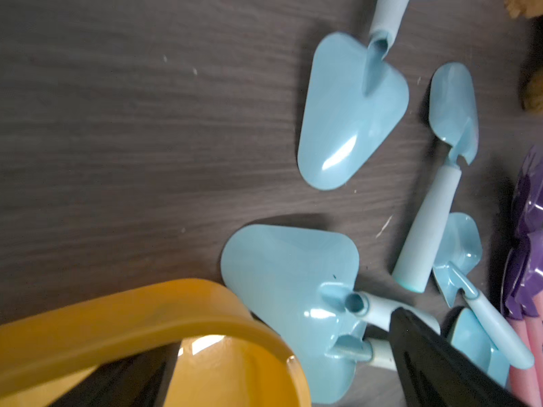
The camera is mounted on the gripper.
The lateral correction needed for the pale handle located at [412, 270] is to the right.
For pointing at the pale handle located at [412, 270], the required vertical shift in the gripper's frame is down.
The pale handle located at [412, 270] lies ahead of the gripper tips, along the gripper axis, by 7.4 cm.
